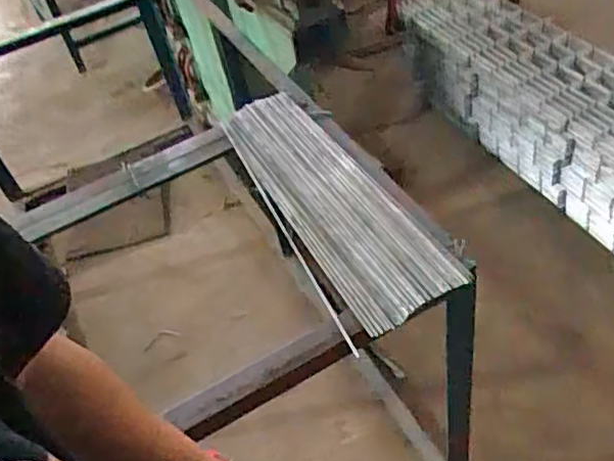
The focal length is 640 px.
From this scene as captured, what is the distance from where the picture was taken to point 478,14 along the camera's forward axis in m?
2.082

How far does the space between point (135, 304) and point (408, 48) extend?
125.0 centimetres

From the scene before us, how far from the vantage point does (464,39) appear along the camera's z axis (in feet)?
6.577

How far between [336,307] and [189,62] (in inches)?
61.82

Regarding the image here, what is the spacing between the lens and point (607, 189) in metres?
1.739

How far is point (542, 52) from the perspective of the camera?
6.580 feet

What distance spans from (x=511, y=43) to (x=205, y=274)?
1229 mm

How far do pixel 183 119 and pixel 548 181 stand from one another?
1352 mm

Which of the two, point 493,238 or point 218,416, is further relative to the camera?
point 493,238

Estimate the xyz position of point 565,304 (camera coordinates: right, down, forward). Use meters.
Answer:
(0.722, 0.206, 1.740)

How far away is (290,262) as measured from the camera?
1976 mm

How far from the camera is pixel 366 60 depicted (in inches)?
92.06

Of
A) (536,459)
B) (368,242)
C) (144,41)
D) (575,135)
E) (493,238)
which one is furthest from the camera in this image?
(144,41)

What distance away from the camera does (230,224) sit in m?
2.019

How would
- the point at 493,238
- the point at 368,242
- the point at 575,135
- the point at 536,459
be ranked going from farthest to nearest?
the point at 493,238
the point at 575,135
the point at 536,459
the point at 368,242

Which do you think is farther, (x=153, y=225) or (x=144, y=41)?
(x=144, y=41)

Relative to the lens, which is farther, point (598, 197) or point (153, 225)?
point (153, 225)

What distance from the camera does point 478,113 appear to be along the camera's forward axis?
2.058 metres

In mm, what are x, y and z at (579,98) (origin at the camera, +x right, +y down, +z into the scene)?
(781, -378, 1783)

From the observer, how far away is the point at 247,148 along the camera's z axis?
3.418 ft

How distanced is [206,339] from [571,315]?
104.0 cm

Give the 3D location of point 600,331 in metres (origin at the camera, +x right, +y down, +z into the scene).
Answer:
(0.788, 0.272, 1.668)

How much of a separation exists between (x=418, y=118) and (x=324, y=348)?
1639 mm
